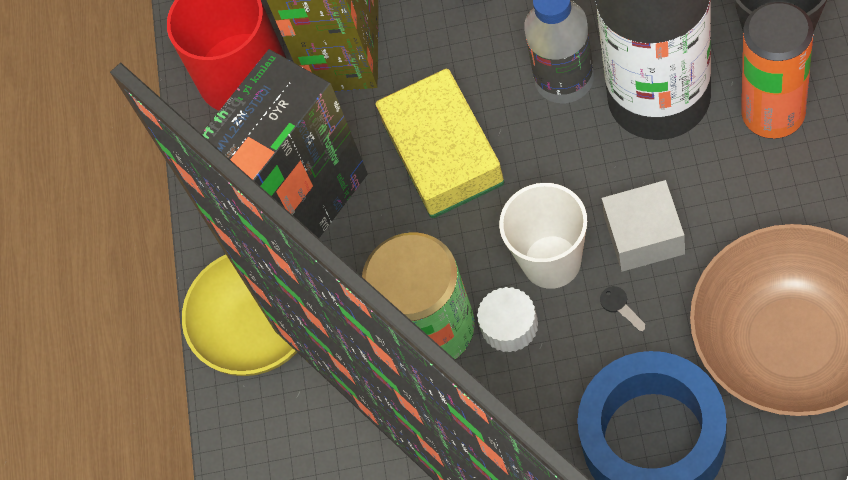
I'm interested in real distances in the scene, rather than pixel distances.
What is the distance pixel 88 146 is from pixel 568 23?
4.479 ft

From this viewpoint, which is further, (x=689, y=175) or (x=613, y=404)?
(x=689, y=175)

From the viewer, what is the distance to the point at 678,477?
1238mm

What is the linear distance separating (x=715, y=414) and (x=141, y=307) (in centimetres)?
133.6

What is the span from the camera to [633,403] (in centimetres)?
131.8

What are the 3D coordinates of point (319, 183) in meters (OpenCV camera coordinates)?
(-0.086, -0.046, 1.372)

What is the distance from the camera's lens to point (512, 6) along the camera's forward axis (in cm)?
149.2

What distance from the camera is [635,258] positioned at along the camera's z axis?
1350mm

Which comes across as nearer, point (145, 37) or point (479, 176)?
point (479, 176)

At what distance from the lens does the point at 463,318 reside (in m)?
1.316

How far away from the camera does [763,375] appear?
1.305 m

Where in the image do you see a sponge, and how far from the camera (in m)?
[440, 143], 1.401 m

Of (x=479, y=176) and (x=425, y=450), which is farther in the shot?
(x=479, y=176)

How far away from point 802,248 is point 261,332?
44.6cm

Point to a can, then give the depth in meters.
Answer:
(776, 69), 1.291 meters

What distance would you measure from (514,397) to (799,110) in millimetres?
330

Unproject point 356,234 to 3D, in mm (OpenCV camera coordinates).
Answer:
(-57, -5, 1420)

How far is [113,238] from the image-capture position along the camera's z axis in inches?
97.94

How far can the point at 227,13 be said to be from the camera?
148.9cm
